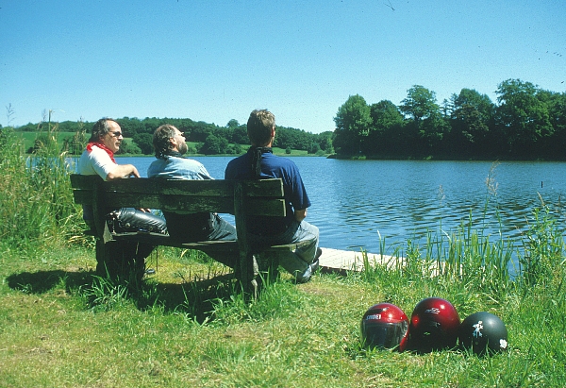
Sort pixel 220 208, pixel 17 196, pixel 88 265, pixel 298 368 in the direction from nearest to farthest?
pixel 298 368 → pixel 220 208 → pixel 88 265 → pixel 17 196

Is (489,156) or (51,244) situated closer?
(51,244)

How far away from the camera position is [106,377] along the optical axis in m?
2.84

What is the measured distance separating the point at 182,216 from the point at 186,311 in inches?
33.3

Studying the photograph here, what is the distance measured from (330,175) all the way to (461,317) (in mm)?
39040

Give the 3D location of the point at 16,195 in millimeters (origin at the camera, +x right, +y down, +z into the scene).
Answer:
(-3443, 24, 6484)

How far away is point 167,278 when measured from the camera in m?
5.27

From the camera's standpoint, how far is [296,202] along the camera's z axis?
167 inches

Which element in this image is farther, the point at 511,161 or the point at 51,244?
the point at 511,161

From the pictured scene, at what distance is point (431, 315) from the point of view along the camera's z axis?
11.2 feet

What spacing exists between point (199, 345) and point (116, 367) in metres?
0.52

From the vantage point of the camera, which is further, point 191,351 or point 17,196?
point 17,196

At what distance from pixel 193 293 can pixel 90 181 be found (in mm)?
1481

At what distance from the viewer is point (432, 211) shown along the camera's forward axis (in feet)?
58.1

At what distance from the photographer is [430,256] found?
6.08 metres

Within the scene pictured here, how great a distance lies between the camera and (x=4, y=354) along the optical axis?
10.4 ft

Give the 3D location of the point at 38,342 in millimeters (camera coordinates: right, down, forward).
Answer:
(-1649, 998, 3381)

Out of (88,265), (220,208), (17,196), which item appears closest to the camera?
(220,208)

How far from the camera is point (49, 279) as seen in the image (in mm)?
4863

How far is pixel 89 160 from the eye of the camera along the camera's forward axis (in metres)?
4.74

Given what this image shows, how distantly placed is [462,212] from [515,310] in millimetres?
13709

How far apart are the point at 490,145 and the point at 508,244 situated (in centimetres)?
6865

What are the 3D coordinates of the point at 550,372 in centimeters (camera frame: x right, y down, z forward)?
(155, 103, 290)
